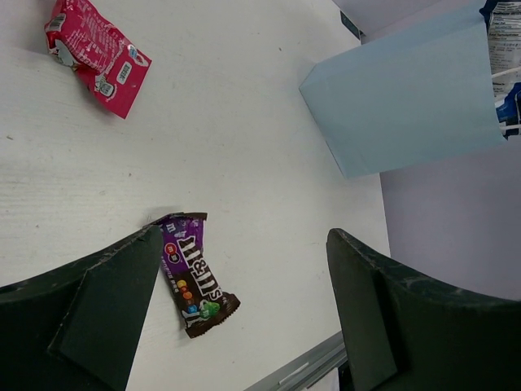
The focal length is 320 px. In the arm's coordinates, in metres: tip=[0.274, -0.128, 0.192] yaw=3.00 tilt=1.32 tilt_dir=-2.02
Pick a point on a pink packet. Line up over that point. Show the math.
Pink packet: at (85, 42)
Going straight down, the gripper lands at: (83, 258)
Offset right in the image ~ -0.039 m
Offset up in the image ~ 0.167 m
Image right, in the arm's axes = (cos(yaw), sin(yaw)) = (cos(3.00), sin(3.00)) = (-0.990, 0.141)
Image up, in the arm's axes = (-sin(yaw), cos(yaw)) = (-0.141, -0.990)
Move = offset right * image right + offset up * image up = -0.039 * (-0.990, 0.141) + 0.167 * (-0.141, -0.990) = (0.015, -0.171) m
New position = tip + move = (0.274, -0.128) + (0.015, -0.171) = (0.289, -0.299) m
Distance to move = sqrt(0.015**2 + (-0.171)**2) = 0.172 m
Lined up before the move (within 0.02 m)? 0.172 >= 0.02, so no
